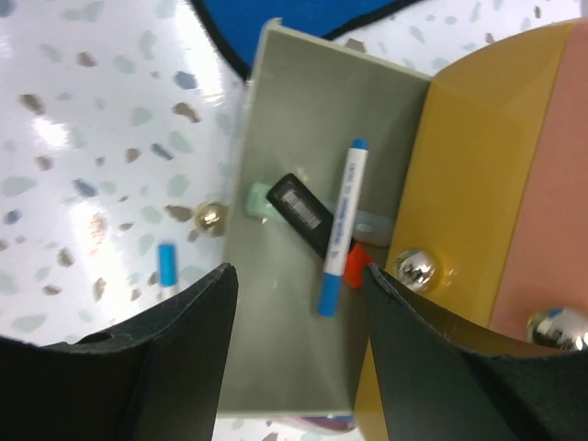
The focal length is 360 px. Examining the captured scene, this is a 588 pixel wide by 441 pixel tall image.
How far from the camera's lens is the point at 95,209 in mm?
255

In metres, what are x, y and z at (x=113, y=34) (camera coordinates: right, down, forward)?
(-0.127, -0.129, 0.241)

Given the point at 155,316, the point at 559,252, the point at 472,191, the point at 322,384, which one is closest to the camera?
the point at 155,316

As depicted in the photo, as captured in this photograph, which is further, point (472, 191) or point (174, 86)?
point (174, 86)

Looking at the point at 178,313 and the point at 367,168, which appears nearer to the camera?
the point at 178,313

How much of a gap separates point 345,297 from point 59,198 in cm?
21.5

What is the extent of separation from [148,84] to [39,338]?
0.199m

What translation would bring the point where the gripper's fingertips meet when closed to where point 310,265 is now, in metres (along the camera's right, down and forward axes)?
(0.009, 0.011, 0.123)

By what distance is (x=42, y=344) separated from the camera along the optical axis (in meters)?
0.260

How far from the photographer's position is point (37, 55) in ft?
0.759

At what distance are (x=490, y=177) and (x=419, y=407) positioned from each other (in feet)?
0.378

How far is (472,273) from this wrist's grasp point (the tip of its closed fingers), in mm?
77

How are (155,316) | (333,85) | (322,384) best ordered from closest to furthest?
(155,316) < (333,85) < (322,384)

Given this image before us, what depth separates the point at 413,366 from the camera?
0.081 meters

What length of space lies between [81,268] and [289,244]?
0.498 feet

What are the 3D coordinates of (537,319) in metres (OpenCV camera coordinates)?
(0.084, 0.033, 0.127)

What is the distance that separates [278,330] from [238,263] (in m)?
0.057

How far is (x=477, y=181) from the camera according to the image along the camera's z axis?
0.164 metres

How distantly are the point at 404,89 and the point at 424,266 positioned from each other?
0.111m

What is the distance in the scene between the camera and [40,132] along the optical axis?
238mm

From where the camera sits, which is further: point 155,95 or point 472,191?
point 155,95

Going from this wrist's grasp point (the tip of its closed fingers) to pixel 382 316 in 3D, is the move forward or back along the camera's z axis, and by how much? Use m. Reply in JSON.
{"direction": "back", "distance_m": 0.038}

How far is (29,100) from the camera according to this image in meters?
0.234

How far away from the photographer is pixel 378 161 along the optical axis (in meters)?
0.269

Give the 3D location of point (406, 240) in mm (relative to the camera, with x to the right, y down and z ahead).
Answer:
(59, 8, 203)

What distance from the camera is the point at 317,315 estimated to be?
271 millimetres

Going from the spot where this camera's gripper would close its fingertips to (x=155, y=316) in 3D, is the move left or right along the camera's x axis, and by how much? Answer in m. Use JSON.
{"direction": "left", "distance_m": 0.034}
